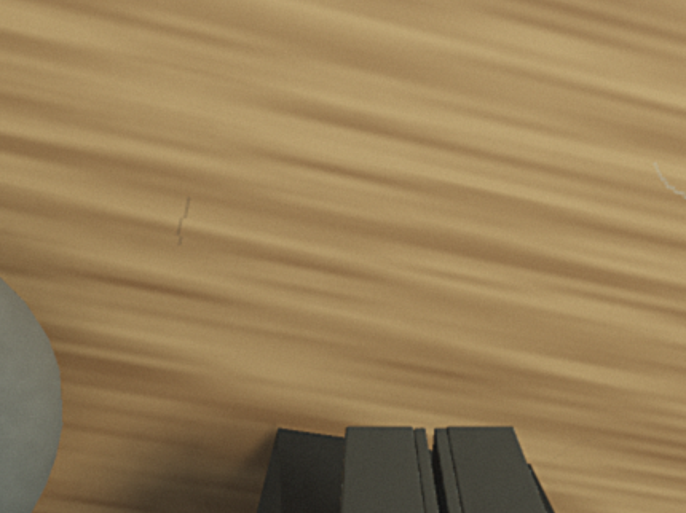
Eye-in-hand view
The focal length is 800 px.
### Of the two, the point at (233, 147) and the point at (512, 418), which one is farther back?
point at (512, 418)

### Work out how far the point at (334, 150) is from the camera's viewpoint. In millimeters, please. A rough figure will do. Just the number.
106

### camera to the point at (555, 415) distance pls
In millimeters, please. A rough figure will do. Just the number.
127

